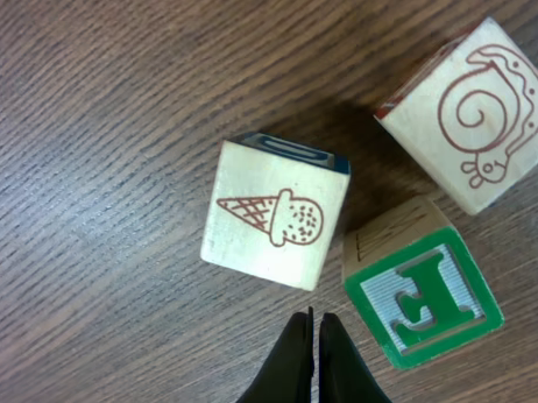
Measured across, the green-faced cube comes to 2.9 cm.
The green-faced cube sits 9.0 cm from the camera.
